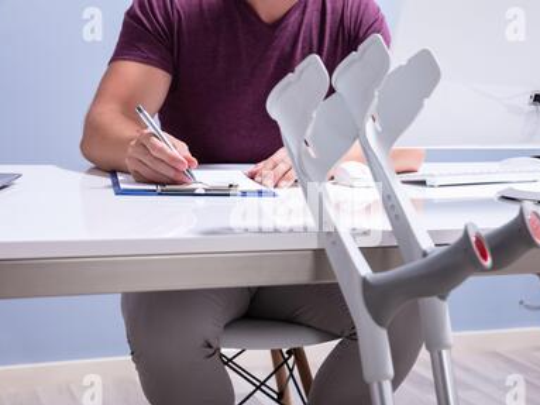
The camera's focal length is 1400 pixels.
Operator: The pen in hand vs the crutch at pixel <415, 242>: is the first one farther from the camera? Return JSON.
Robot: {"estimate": true}
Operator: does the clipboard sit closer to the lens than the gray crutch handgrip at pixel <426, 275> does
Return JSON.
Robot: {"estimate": false}
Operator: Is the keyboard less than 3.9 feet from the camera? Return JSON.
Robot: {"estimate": false}
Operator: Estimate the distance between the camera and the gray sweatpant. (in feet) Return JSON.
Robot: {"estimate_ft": 6.4}
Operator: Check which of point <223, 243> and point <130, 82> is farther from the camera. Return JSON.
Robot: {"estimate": "point <130, 82>"}
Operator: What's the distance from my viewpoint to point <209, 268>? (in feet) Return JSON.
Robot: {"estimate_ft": 5.2}
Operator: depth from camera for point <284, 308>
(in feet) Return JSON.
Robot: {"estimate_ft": 7.1}
